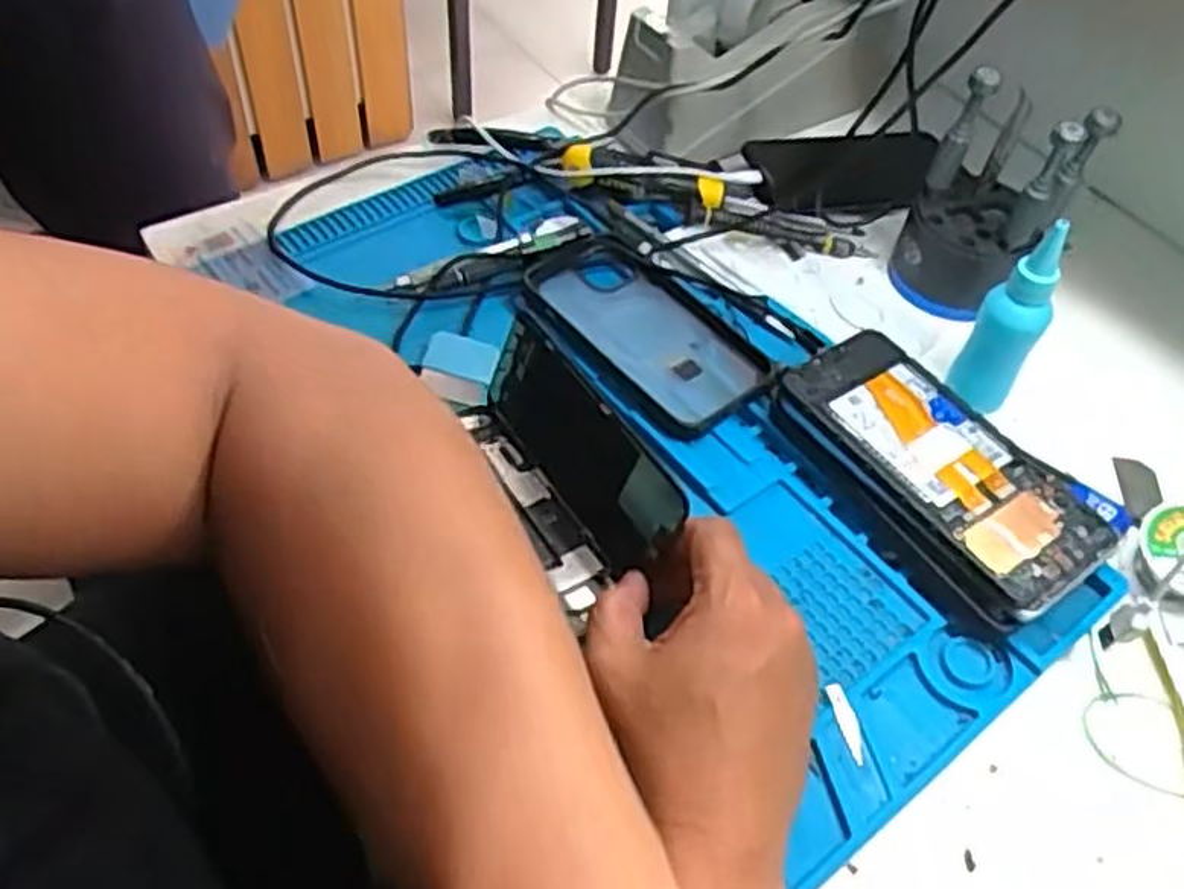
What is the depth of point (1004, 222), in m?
0.54
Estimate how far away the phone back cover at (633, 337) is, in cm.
57.0
